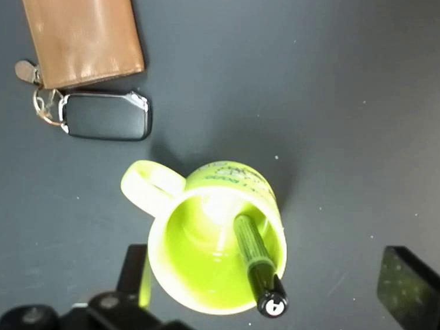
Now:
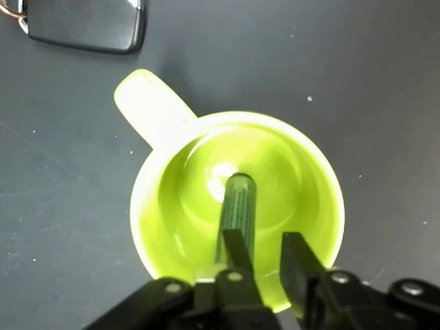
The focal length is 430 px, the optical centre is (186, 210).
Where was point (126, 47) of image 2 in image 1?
[139, 136]
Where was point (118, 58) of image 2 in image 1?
[134, 143]
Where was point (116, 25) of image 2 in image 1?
[131, 123]
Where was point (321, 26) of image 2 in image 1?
[277, 108]
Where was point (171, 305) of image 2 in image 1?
on the gripper
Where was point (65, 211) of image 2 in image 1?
[106, 252]
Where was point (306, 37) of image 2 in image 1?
[267, 116]
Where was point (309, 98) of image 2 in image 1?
[274, 158]
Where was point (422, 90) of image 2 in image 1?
[354, 145]
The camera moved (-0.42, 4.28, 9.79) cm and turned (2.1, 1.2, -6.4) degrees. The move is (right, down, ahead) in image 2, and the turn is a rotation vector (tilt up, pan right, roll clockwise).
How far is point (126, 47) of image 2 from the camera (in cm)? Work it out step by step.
In image 1: (139, 136)
Lens distortion: small
Without the rotation = (139, 136) rotated by (-2.1, -1.2, 6.4) degrees = (138, 147)
Shift in y = 147 - 47 = 100 px
Pixels from centre = 147 - 210 = -63 px
Depth = (focal length * move down - pixels from centre * move ahead) / shift = (430 * 4.28 - (-63) * 9.79) / 100 = (1840.4 - (-616.77)) / 100 = 2457.17 / 100 = 24.6 cm
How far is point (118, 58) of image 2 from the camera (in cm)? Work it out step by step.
In image 1: (134, 143)
Lens distortion: small
Without the rotation = (134, 143) rotated by (-2.1, -1.2, 6.4) degrees = (132, 153)
Shift in y = 153 - 58 = 95 px
Pixels from centre = 153 - 210 = -57 px
Depth = (focal length * move down - pixels from centre * move ahead) / shift = (430 * 4.28 - (-57) * 9.79) / 95 = (1840.4 - (-558.03)) / 95 = 2398.43 / 95 = 25.2 cm
